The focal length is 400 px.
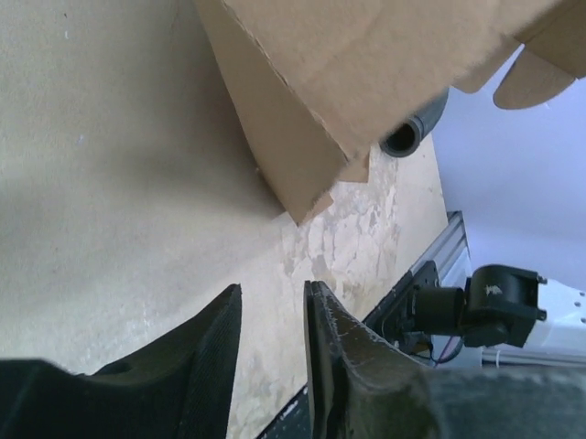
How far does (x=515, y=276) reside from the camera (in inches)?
17.18

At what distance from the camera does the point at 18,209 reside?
19.4cm

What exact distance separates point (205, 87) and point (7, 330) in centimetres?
19.9

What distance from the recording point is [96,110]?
0.750 feet

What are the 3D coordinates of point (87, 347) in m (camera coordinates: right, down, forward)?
(-0.111, 0.069, 0.212)

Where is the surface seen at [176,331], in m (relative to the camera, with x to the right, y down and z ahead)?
(-0.030, 0.028, 0.100)

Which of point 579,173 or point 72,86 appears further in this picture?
point 579,173

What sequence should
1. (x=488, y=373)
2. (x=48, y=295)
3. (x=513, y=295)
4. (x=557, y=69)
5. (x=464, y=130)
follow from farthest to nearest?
(x=464, y=130)
(x=513, y=295)
(x=557, y=69)
(x=48, y=295)
(x=488, y=373)

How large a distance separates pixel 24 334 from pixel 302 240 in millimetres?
229

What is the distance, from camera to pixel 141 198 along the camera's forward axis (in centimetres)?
24.6

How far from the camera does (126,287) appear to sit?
0.763 ft

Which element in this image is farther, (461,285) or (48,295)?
(461,285)

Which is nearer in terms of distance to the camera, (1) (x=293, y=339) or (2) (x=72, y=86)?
(2) (x=72, y=86)

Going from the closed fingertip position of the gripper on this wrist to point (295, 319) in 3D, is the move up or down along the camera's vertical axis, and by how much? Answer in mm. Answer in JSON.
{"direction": "down", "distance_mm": 64}

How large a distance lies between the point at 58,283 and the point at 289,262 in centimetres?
19.0

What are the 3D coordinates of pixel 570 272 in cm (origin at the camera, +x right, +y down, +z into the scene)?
(48.0, 9.1, 67.0)

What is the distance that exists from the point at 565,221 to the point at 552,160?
10.7 cm

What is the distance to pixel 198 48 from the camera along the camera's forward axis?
0.293 m

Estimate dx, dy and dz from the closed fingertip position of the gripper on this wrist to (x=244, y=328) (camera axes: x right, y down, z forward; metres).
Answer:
(-0.031, 0.059, 0.154)

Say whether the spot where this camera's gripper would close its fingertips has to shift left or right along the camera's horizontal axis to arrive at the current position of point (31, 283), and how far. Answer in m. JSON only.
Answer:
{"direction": "left", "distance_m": 0.124}

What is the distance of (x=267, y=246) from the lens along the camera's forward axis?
1.087 feet

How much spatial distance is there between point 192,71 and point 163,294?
15.9 cm

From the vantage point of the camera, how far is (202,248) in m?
0.278

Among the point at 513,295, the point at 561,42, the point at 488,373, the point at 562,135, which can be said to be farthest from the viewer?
the point at 562,135

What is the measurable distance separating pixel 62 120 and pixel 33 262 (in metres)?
0.077

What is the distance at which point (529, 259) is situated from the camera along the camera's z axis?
70.5cm

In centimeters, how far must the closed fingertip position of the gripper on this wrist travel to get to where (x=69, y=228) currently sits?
13.2
